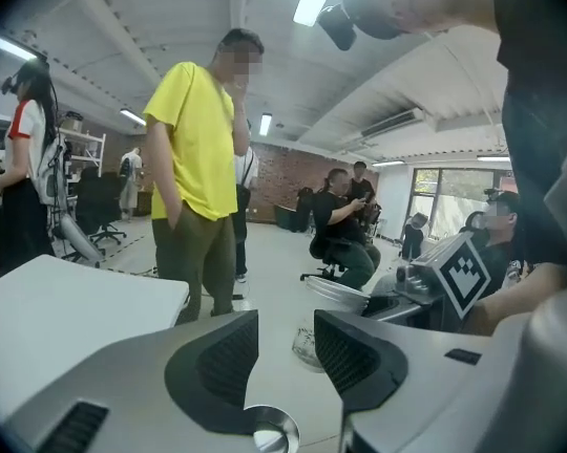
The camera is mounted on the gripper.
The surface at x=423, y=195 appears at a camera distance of 406 centimetres.
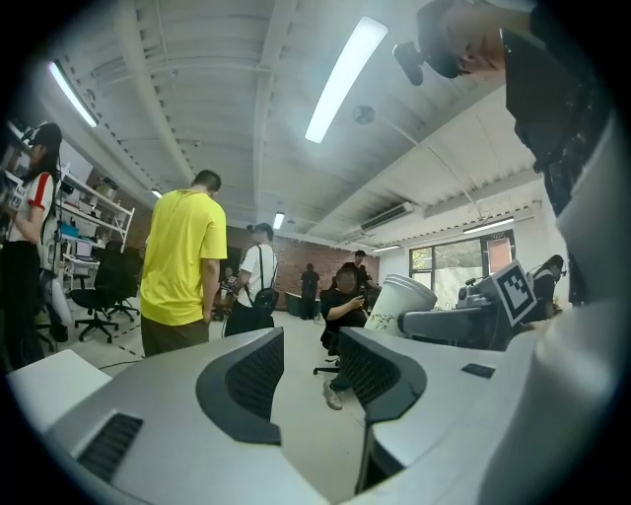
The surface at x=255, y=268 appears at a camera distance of 133 centimetres.
